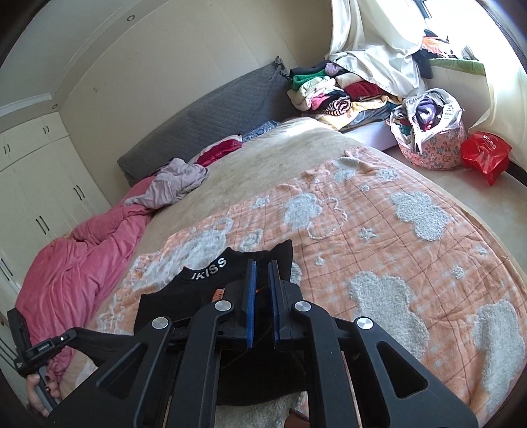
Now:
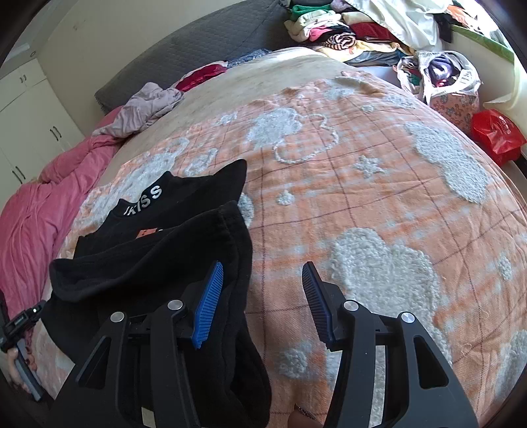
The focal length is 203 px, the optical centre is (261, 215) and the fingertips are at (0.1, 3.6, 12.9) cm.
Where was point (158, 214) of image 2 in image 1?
[228, 278]
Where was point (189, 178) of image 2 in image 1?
[248, 252]
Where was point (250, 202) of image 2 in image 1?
[298, 266]
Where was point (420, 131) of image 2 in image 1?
[400, 200]
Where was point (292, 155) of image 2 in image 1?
[319, 233]
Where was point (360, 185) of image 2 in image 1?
[362, 247]
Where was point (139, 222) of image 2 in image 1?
[209, 284]
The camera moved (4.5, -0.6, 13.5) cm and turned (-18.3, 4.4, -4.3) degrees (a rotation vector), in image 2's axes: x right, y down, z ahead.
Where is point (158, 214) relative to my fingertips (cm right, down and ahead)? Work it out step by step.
In image 1: (228, 278)
Lens distortion: too large to triangulate
Depth ≈ 25.3 cm
Right of the camera ≈ -14.2 cm
Down from the camera ≈ -0.2 cm
From the fingertips = (right, down, depth) - fingertips = (-14.2, -0.2, 25.3) - (0.1, 3.6, 12.9) = (-14.3, -3.8, 12.4) cm
Between the fingers? no
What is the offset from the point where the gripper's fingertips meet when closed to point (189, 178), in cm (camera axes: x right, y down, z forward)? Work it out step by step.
In image 1: (248, 252)
Lens distortion: too large to triangulate
Depth ≈ 27.3 cm
Right of the camera ≈ -10.3 cm
Down from the camera ≈ -5.4 cm
From the fingertips = (right, down, depth) - fingertips = (-10.3, -5.4, 27.3) - (0.1, 3.6, 12.9) = (-10.4, -9.0, 14.4) cm
Between the fingers? no
